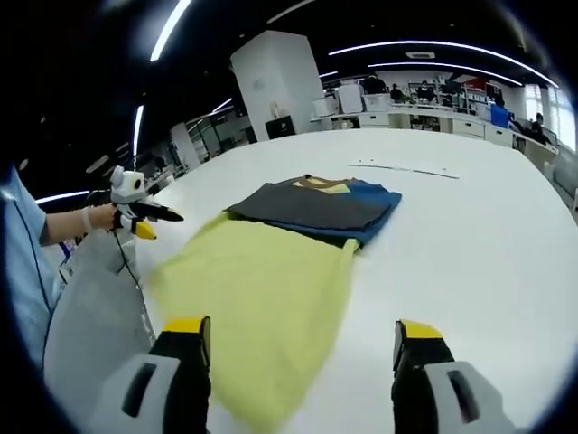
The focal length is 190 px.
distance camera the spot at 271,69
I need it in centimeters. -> About 200 centimeters.
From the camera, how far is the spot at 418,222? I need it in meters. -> About 0.24 meters.
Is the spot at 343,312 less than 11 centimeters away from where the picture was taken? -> No.
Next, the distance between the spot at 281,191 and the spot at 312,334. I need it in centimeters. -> About 32 centimeters.
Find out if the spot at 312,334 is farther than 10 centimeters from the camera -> Yes.
